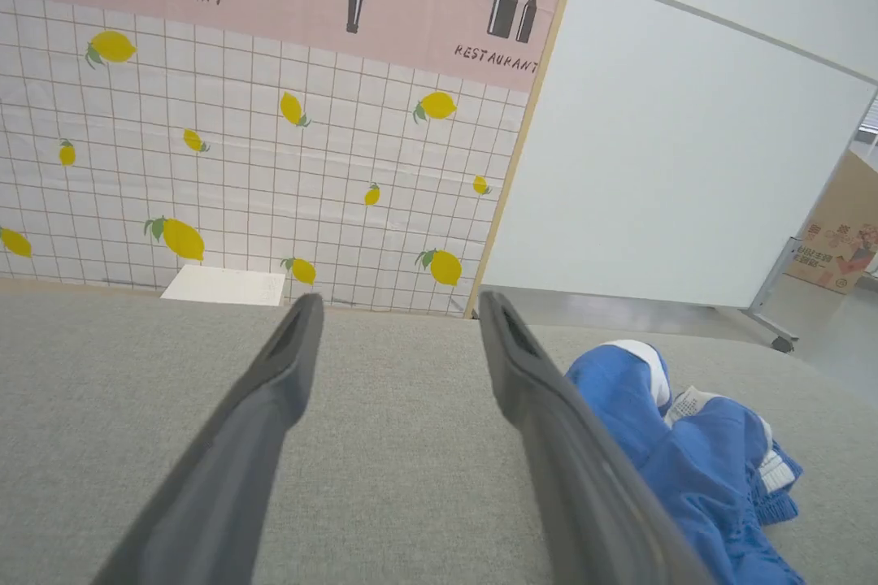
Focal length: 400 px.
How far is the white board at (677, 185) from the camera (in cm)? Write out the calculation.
True span: about 77.0 cm
Endpoints: (643, 297), (727, 27)
Apparent span = sqrt((727 - 643)^2 + (297 - 27)^2) = 283 px
Distance from the camera = focal length * true span / apparent span = 400 * 77.0 / 283 = 108.8 cm
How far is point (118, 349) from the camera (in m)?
0.310
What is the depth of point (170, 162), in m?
0.774
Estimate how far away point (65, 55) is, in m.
0.665
